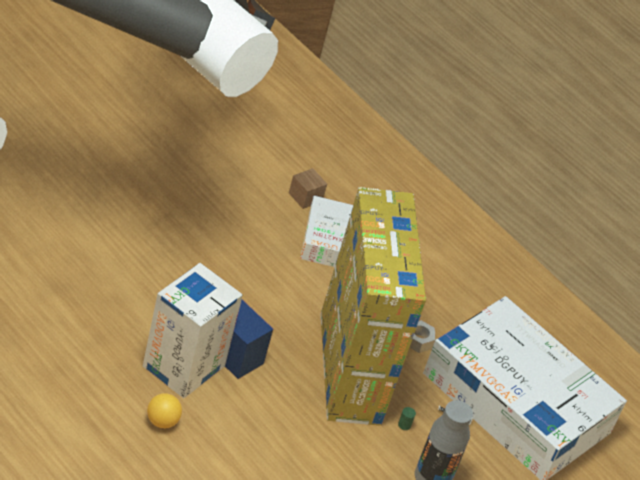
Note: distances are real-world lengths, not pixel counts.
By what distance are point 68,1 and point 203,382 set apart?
1.565ft

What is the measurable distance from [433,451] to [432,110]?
1.821 m

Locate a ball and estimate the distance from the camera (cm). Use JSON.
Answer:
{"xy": [164, 410], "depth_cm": 195.2}

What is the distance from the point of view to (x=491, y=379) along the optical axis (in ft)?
6.705

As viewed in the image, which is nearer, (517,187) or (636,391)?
(636,391)

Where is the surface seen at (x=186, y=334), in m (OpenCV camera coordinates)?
(-0.143, 0.101, 1.951)

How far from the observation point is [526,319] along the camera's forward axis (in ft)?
6.961

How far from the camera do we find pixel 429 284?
2.216 metres

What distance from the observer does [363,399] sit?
2008 mm

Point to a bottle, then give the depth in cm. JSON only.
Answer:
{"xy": [445, 443], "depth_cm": 193.6}

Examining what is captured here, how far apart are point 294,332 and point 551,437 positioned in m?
0.325

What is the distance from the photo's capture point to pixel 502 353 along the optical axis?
6.810 ft

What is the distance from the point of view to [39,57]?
93.09 inches

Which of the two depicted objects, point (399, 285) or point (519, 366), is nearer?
point (399, 285)

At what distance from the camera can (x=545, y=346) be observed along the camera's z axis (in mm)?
2097

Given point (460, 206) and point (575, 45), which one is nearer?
point (460, 206)

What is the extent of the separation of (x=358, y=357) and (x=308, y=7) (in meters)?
1.742

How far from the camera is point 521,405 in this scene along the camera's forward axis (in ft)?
6.645

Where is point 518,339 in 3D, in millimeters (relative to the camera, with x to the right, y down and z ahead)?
(229, 115, 2096)
